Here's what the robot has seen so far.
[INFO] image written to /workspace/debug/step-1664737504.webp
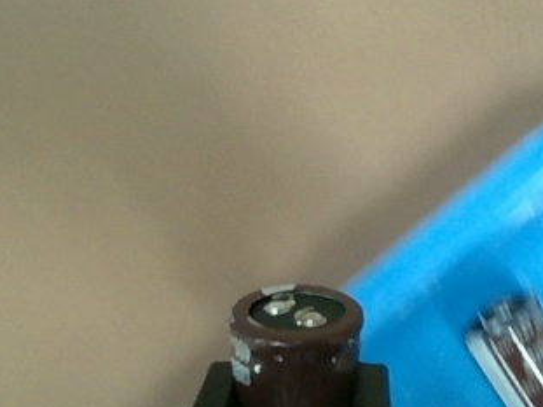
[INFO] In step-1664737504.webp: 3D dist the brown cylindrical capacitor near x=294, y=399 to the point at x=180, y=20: 161 mm
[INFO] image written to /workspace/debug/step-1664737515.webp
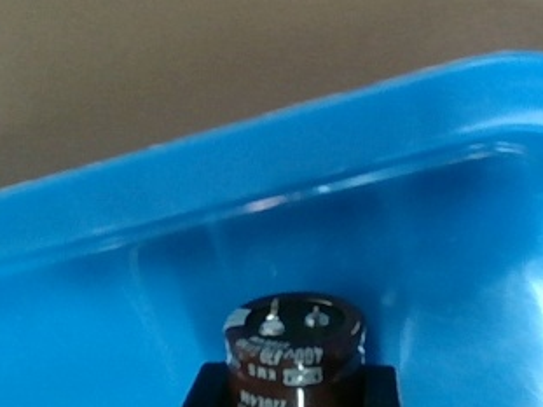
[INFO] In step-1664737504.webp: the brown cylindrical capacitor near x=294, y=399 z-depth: 142 mm
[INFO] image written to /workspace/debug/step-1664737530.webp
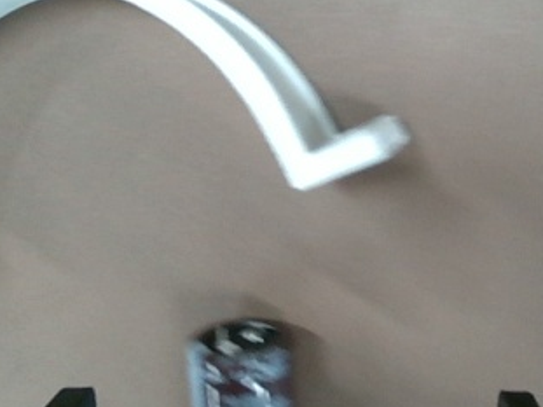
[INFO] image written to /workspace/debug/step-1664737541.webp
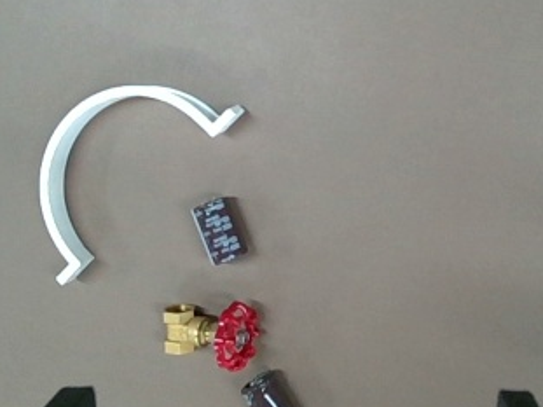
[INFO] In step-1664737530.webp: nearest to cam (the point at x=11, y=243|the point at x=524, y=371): The point at x=524, y=371
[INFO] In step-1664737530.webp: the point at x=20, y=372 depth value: 245 mm
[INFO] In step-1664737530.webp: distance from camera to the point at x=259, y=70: 170 mm
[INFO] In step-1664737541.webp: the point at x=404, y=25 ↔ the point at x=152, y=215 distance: 248 mm
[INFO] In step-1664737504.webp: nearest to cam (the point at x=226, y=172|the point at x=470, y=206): The point at x=470, y=206
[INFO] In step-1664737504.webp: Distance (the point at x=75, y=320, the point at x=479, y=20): 195 mm
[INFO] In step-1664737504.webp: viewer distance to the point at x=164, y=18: 255 mm
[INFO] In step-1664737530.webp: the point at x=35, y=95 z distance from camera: 218 mm
